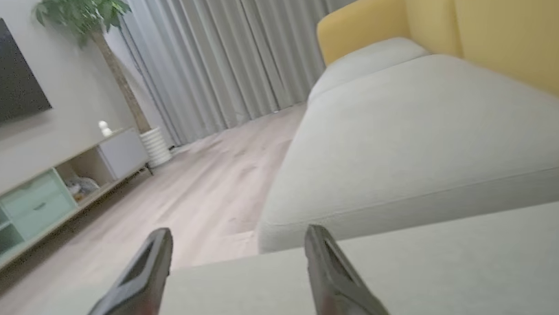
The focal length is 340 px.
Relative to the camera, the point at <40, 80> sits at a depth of 2573mm.
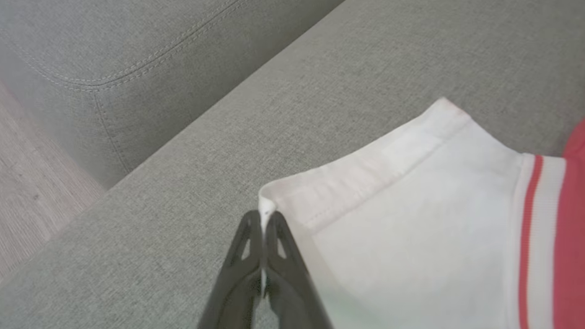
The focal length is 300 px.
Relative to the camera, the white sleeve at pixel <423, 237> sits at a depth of 141mm.
